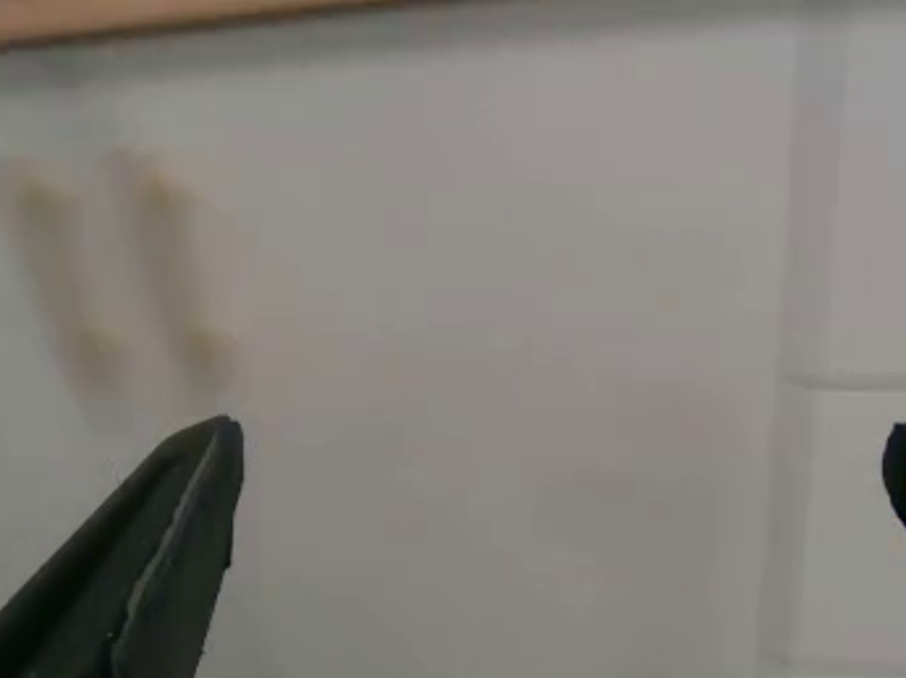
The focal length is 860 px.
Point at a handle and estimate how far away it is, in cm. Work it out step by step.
Pixel: (43, 202)
Edge pixels: (31, 164), (95, 374)
Size in pixels = sqrt((95 - 31)^2 + (374 - 164)^2) = 220 px
Physical size ≈ 12.9 cm
Distance = focal length * physical size / size in pixels = 860 * 12.9 / 220 = 50.4 cm
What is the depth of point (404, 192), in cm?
44.0
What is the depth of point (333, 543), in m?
0.581
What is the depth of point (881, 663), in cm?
54.7
